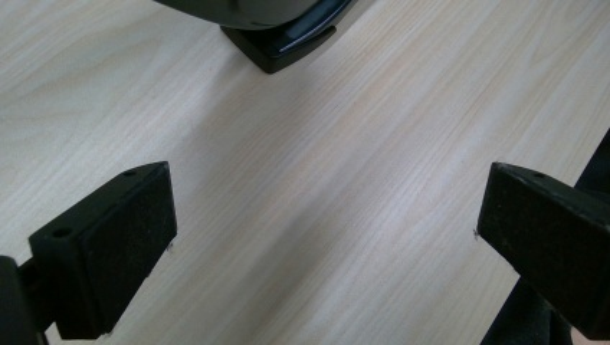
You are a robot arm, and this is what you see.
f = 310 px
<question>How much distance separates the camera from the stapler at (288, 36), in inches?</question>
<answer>6.6 in.</answer>
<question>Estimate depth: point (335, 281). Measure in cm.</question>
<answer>15.8 cm.</answer>
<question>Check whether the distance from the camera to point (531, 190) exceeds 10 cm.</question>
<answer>No.</answer>
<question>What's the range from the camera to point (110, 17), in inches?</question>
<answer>6.8 in.</answer>
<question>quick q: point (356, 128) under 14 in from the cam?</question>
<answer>Yes.</answer>
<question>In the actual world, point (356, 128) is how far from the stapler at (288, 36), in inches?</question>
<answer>2.5 in.</answer>
